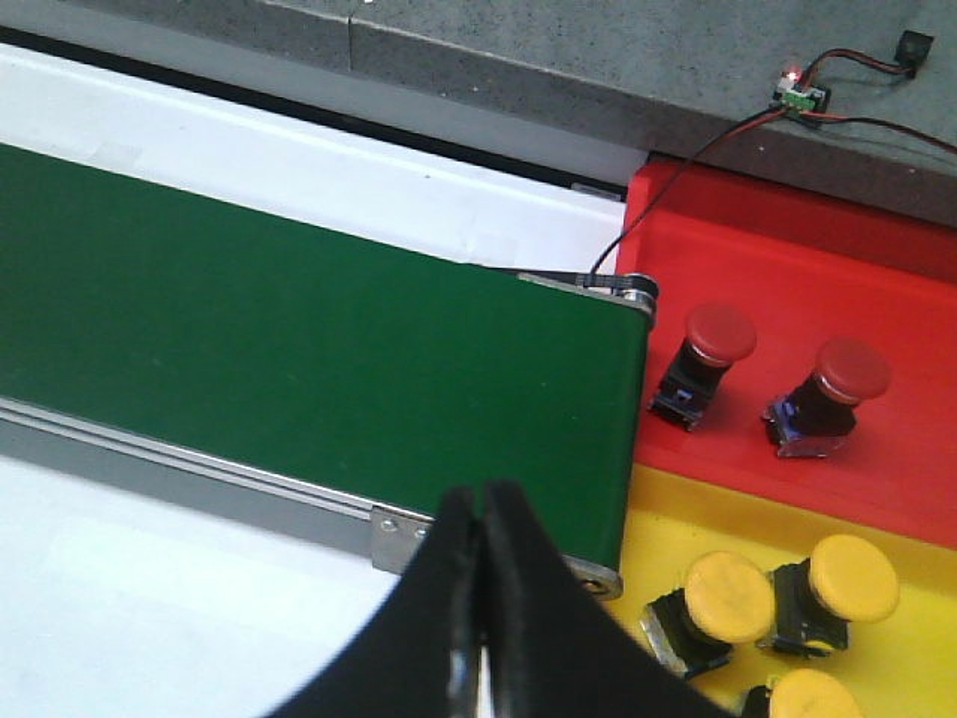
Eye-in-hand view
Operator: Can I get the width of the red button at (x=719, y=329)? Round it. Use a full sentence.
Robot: The real width of the red button at (x=719, y=329) is roughly 4 cm.
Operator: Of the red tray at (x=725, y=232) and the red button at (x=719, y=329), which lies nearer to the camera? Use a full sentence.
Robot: Comparing the red tray at (x=725, y=232) and the red button at (x=719, y=329), the smaller distance from the camera belongs to the red button.
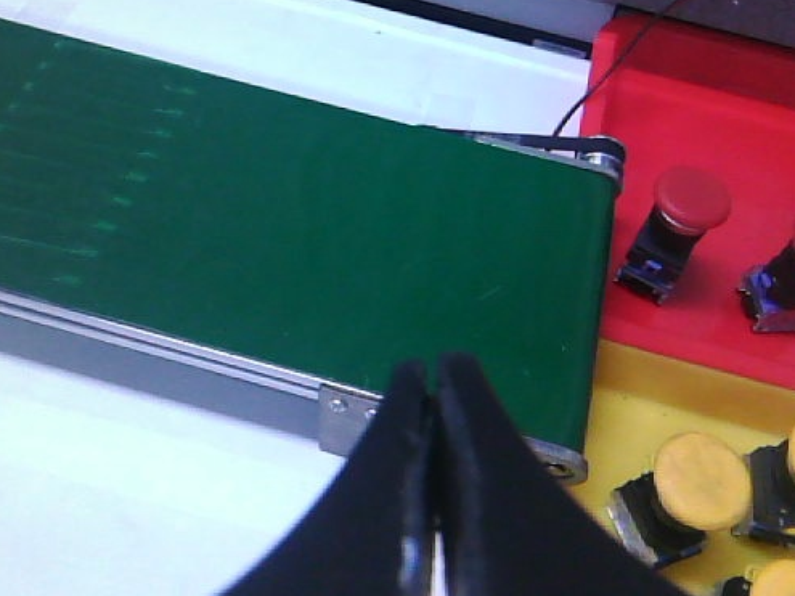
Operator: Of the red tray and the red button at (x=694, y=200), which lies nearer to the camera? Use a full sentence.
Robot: Comparing the red tray and the red button at (x=694, y=200), the smaller distance from the camera belongs to the red button.
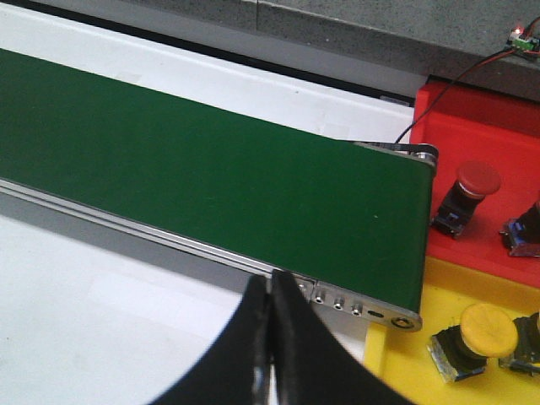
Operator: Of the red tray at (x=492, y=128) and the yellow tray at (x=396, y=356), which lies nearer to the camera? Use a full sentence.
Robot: Comparing the red tray at (x=492, y=128) and the yellow tray at (x=396, y=356), the smaller distance from the camera belongs to the yellow tray.
